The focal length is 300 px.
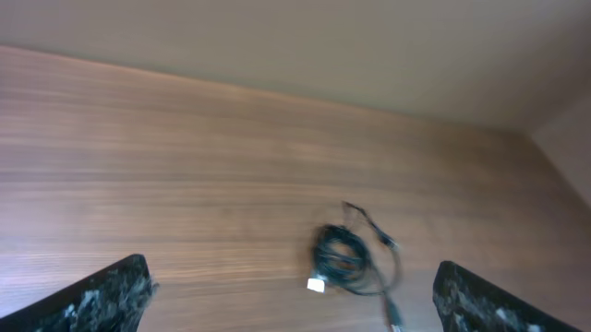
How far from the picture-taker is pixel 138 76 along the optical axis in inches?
20.68

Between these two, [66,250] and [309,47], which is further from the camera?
[309,47]

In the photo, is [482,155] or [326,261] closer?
[326,261]

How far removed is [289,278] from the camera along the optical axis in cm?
39.4

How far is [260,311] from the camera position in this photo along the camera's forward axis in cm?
35.8

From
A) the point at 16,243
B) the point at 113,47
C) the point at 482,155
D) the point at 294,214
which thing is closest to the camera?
the point at 16,243

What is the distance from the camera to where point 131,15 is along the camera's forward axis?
0.47 m

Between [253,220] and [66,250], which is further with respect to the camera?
[253,220]

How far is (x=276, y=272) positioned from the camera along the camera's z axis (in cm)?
39.3

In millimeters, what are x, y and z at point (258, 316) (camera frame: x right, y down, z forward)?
(-45, 178, 353)

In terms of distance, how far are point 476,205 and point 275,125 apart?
0.45 metres

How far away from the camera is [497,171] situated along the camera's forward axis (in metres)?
0.73

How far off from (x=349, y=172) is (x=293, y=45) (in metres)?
0.26

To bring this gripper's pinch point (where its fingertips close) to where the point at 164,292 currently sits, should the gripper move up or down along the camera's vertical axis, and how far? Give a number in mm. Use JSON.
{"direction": "down", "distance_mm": 109}

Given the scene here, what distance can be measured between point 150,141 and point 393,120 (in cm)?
53.0

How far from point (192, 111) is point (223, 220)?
216 millimetres

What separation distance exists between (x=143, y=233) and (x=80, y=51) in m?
0.36

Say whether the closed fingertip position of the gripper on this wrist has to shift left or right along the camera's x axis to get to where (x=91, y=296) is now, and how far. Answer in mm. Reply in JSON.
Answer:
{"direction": "left", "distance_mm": 47}

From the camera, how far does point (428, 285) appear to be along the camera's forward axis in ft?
1.52

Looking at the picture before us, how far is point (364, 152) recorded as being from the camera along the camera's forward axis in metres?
0.60

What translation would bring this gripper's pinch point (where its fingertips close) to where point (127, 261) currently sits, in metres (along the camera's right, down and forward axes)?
(-0.047, -0.007, -0.010)

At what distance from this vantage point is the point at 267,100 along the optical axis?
60.4 cm

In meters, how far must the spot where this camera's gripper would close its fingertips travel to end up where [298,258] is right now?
0.34

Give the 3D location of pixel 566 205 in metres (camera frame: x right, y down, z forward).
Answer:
(0.683, 0.097, 0.748)

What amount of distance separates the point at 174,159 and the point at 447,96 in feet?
2.16

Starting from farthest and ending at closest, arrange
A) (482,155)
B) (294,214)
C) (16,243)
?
(482,155) > (294,214) > (16,243)

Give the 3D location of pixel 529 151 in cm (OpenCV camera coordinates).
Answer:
(68.1, -4.4, 86.5)
